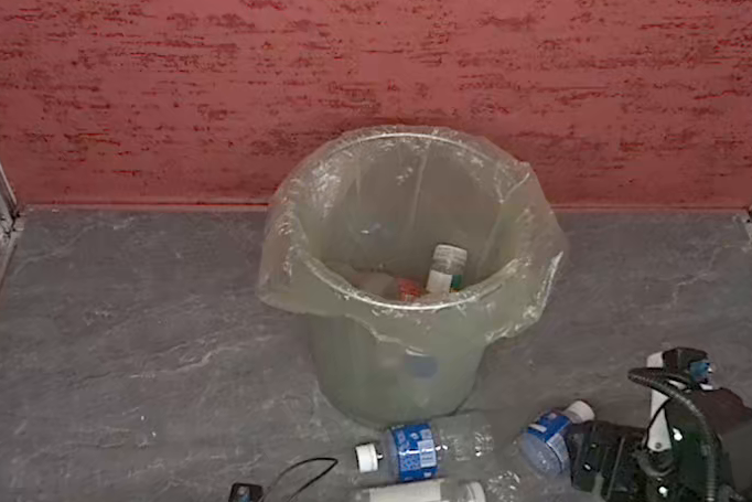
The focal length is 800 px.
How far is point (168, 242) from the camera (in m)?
1.21
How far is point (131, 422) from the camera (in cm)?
101.2
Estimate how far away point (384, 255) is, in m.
1.03
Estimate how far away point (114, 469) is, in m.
0.98
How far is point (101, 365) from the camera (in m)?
1.06
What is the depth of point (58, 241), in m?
1.21
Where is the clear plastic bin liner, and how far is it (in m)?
(421, 242), 1.010 m
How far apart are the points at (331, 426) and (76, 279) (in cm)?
45.0
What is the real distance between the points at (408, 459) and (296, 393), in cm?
19.1
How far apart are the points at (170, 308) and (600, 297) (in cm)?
60.9
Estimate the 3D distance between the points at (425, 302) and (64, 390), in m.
0.54
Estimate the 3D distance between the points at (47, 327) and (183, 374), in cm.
21.2
